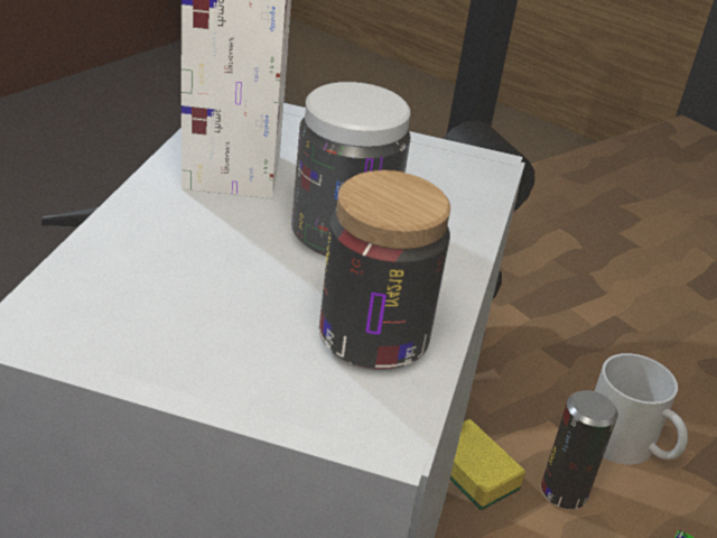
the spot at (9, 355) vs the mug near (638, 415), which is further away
mug near (638, 415)

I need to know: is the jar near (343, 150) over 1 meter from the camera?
No.

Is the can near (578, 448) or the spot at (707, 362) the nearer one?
can near (578, 448)

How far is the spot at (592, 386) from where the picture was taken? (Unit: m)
1.228

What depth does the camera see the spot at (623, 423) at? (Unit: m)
1.087

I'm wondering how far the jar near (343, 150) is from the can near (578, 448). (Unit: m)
0.523

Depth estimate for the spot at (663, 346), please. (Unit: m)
1.313

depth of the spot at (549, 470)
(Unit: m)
1.042

